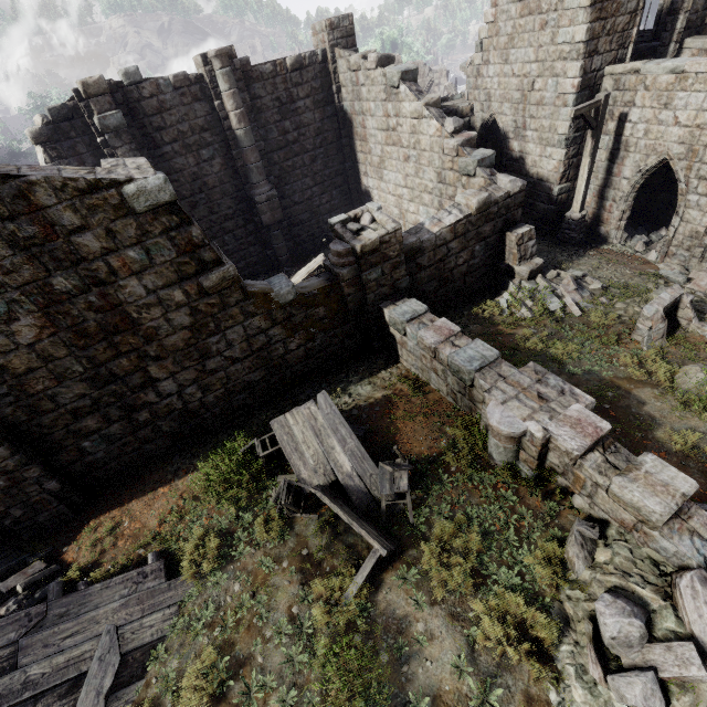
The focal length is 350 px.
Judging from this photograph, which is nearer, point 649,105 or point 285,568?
point 285,568

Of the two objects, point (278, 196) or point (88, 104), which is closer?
point (88, 104)

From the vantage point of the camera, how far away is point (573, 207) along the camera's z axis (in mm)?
12930

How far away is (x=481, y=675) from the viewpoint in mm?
4641

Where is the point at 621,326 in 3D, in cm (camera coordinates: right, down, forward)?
(703, -71, 927)

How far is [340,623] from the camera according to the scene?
518 centimetres

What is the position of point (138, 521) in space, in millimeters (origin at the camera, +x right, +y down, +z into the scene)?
(-4637, 3636, 7629)

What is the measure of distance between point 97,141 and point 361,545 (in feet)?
50.4

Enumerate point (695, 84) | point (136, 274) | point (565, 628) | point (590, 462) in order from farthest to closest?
point (695, 84), point (136, 274), point (590, 462), point (565, 628)

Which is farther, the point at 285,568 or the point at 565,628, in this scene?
the point at 285,568

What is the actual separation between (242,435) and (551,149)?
47.7 ft

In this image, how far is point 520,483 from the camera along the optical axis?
258 inches

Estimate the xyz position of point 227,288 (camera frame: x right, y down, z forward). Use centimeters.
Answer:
(-273, -139, 762)

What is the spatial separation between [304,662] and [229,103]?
16517 millimetres

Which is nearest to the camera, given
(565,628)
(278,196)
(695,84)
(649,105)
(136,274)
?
(565,628)

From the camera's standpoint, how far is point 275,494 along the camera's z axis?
707 centimetres

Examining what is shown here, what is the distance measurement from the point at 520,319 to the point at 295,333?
21.3ft

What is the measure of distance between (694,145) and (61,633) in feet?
59.8

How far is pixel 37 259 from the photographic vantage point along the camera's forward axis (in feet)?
19.1

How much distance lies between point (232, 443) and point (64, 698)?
14.6 ft

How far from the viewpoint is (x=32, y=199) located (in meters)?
5.46

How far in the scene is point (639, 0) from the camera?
34.9 ft

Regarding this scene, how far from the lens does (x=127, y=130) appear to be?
38.7ft
